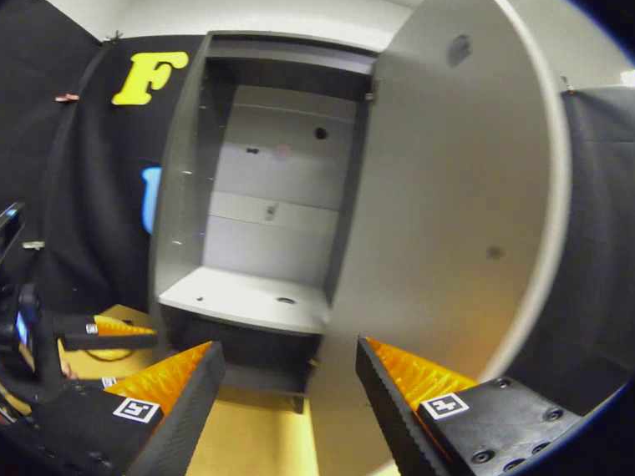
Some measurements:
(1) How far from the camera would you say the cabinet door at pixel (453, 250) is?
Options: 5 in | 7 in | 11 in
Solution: 7 in
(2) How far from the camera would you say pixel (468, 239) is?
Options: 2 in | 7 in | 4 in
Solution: 7 in
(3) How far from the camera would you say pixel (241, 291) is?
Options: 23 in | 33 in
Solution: 23 in
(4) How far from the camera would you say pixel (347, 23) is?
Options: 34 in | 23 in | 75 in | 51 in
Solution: 34 in
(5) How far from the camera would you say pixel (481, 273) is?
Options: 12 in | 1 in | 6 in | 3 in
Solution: 6 in
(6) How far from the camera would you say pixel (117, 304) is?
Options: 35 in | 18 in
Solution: 35 in
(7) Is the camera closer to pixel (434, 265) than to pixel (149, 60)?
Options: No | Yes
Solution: Yes
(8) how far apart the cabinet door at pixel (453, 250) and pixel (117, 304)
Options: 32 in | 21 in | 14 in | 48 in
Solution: 48 in
